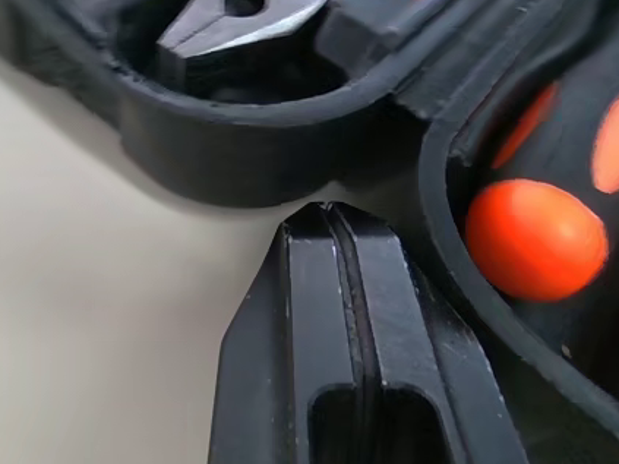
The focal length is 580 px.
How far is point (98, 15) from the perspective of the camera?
0.277ft

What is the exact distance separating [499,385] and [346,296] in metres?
0.022

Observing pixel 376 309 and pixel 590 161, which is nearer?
pixel 376 309

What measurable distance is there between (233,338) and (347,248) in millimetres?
21

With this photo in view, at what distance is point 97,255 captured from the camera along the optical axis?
95mm

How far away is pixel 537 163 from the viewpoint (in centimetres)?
9.0

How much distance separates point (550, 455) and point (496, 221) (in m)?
0.031

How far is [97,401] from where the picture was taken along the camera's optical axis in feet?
0.274

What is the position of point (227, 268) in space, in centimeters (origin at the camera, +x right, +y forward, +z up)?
(-1.4, 9.9, -0.6)

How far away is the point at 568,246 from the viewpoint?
8.2cm

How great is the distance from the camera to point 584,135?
9.6 cm

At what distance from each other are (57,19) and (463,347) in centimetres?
7.1

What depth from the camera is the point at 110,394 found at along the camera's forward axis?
0.084 meters

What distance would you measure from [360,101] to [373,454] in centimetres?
4.7

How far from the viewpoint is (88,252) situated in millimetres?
95

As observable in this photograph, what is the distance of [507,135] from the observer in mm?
96

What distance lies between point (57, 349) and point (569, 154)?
0.085 metres

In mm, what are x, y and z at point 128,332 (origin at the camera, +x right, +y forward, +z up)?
(-28, 89, -16)

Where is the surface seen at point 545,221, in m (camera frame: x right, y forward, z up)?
(0.033, 0.082, 0.002)

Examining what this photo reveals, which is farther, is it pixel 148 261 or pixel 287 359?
pixel 148 261

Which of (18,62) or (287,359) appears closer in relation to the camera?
(287,359)
